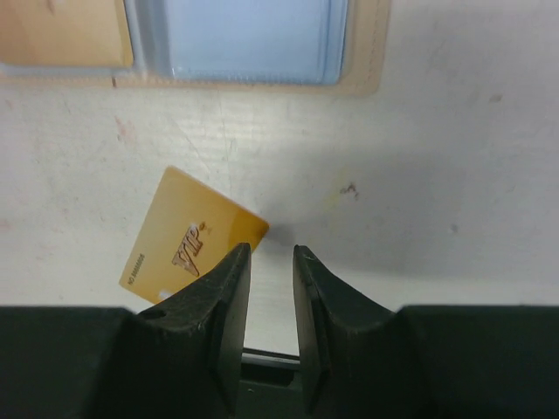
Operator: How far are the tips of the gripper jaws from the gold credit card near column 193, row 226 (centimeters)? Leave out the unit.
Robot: 4.2
